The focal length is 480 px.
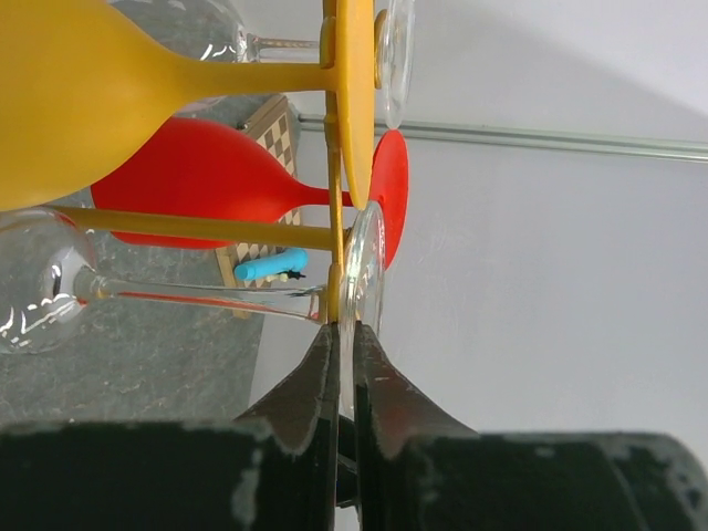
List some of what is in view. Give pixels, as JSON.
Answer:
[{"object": "yellow glass", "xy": [8, 105]}, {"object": "clear wine glass", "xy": [358, 271]}]

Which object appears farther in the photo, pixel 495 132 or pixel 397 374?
pixel 495 132

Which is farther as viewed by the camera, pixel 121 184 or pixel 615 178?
pixel 615 178

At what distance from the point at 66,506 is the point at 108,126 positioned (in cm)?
12.3

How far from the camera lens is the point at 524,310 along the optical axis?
920mm

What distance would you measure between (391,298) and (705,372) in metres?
0.580

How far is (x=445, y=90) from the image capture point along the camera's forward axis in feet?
2.756

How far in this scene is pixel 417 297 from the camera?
96.4 cm

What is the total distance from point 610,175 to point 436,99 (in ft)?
1.210

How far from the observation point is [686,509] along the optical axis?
30 millimetres

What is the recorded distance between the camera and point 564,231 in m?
0.924

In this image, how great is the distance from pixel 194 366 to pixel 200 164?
53.1 cm

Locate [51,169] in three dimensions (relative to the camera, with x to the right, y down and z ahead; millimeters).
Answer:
(-83, -26, 130)

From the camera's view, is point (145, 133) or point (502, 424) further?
point (502, 424)

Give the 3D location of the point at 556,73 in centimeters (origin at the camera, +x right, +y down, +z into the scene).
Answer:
(31.0, -29.4, 73.0)

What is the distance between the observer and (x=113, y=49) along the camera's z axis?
4.92 inches

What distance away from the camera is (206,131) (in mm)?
285

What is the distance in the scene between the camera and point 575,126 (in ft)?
2.929
